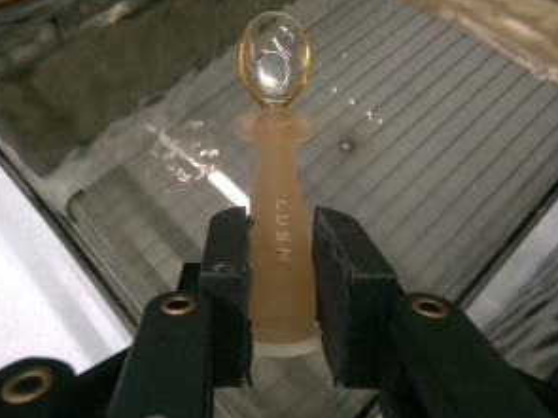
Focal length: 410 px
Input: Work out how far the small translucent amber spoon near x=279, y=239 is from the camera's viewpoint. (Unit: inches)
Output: Looking through the camera, the small translucent amber spoon near x=279, y=239 is about 3.5 inches away.
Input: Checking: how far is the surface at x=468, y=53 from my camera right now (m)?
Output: The z-distance from the camera to the surface at x=468, y=53 is 0.246 meters.
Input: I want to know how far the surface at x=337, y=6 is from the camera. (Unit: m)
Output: The z-distance from the camera to the surface at x=337, y=6 is 0.263 meters.
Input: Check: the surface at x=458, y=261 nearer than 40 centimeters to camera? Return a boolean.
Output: true
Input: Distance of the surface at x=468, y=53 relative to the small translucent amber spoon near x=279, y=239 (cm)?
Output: The estimated distance from the surface at x=468, y=53 to the small translucent amber spoon near x=279, y=239 is 21.3 centimeters.
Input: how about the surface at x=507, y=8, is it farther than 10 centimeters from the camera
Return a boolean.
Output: true
